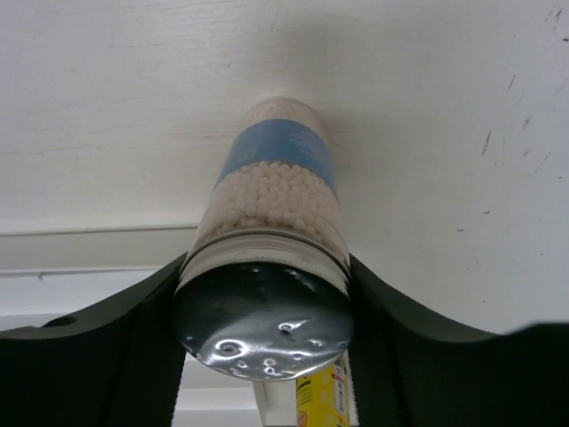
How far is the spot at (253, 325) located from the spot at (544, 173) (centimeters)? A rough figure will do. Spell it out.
Twenty-four centimetres
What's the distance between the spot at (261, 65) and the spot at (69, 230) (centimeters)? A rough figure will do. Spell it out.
Twenty centimetres
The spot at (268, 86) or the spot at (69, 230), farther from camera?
The spot at (69, 230)
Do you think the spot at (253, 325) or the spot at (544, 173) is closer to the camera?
The spot at (253, 325)
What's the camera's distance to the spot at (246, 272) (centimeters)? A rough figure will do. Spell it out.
Ten centimetres
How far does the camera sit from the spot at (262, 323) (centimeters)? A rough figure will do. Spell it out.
Ten centimetres
